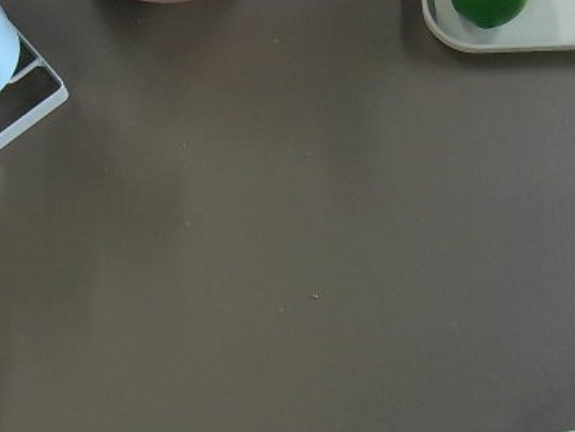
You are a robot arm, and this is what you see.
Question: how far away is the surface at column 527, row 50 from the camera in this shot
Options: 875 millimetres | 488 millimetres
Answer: 488 millimetres

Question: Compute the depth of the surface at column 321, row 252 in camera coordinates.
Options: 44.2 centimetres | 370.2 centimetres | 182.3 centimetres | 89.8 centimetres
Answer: 44.2 centimetres

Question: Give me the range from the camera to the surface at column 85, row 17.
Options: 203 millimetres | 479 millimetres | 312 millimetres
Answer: 479 millimetres

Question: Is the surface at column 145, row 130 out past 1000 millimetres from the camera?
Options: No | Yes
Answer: No

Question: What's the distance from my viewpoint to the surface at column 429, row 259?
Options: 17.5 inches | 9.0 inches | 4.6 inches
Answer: 17.5 inches

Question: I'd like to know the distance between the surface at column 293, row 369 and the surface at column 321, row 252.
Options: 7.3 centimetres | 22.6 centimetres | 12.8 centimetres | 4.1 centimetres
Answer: 7.3 centimetres

